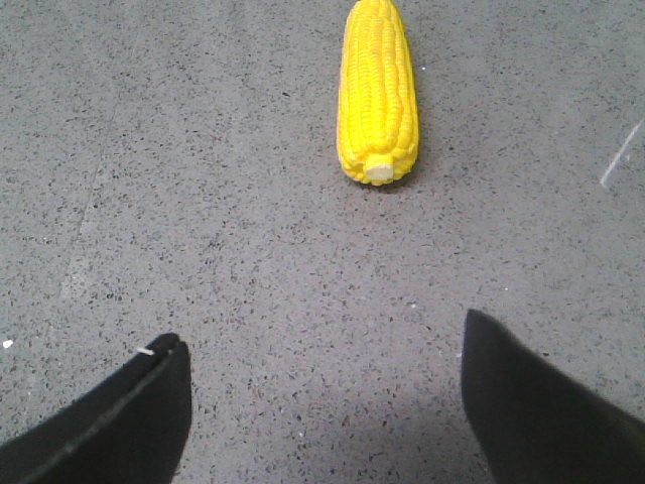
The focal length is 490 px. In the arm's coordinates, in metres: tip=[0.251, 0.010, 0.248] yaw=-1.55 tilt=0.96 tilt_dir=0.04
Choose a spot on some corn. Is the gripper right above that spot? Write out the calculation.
Corn: pixel (377, 133)
Where the gripper would land: (345, 471)
Gap right in the picture ≈ 0.027 m
Gap up in the picture ≈ 0.168 m
Picture right, in the arm's axes = (cos(yaw), sin(yaw)) = (cos(-1.55), sin(-1.55)) = (0.021, -1.000)
Picture up, in the arm's axes = (-sin(yaw), cos(yaw)) = (1.000, 0.021)
Move = gap right × picture right + gap up × picture up = 0.027 × (0.021, -1.000) + 0.168 × (1.000, 0.021) = (0.169, -0.023) m
Goal = tip + move = (0.251, 0.010) + (0.169, -0.023) = (0.420, -0.013) m
Length of the move = √(0.169² + (-0.023)²) = 0.171 m
Lined up (within 0.02 m)? 0.171 ≥ 0.02, so no
